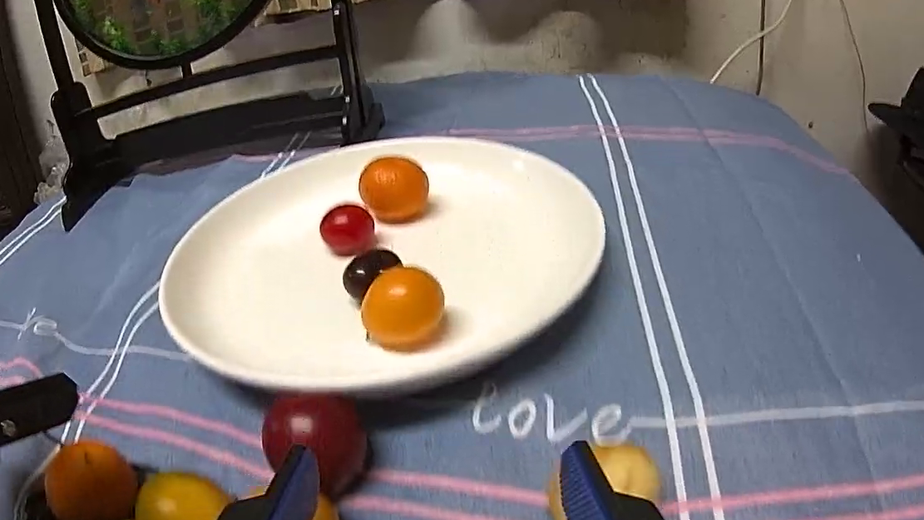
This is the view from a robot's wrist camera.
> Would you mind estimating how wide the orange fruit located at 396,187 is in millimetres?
45 millimetres
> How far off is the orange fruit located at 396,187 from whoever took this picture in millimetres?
314 millimetres
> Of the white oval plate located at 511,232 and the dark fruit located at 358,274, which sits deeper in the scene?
the white oval plate
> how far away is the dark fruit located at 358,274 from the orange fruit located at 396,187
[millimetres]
89 millimetres
